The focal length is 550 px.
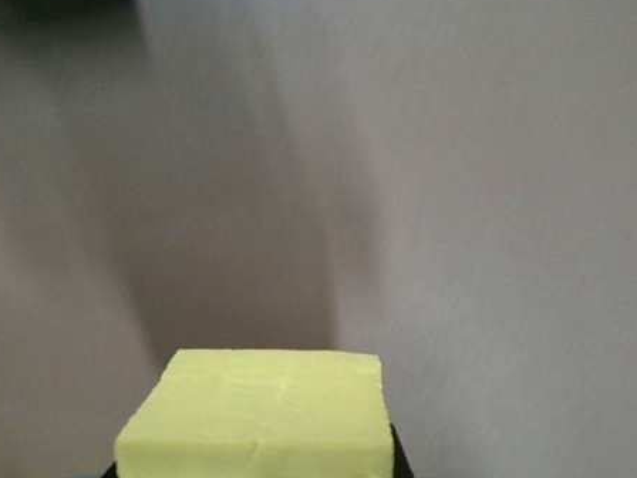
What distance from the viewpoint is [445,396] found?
0.723ft

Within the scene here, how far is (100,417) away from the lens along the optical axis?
0.222 metres

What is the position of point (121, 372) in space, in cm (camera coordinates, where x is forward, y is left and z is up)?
(21.9, 8.0, -5.4)

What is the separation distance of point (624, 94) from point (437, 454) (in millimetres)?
156

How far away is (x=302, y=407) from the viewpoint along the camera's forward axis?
131 mm

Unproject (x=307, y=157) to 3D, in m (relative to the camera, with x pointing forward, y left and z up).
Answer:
(0.207, 0.004, 0.030)

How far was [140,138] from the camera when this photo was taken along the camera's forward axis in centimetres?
20.7

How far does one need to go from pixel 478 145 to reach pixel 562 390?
0.103 m

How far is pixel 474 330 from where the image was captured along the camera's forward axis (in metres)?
0.217

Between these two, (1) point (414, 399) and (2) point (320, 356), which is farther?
(1) point (414, 399)

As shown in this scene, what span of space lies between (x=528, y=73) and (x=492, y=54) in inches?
0.58

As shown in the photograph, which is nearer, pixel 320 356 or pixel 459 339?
pixel 320 356

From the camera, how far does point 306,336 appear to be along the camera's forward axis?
217 mm

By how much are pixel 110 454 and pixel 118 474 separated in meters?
0.119

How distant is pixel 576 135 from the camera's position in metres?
0.206

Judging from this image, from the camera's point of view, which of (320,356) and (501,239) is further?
(501,239)

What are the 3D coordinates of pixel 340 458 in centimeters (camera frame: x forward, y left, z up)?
(11.7, -0.5, -4.7)

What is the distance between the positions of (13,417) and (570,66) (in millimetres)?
259

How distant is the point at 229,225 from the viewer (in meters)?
0.211

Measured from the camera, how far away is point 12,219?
211mm
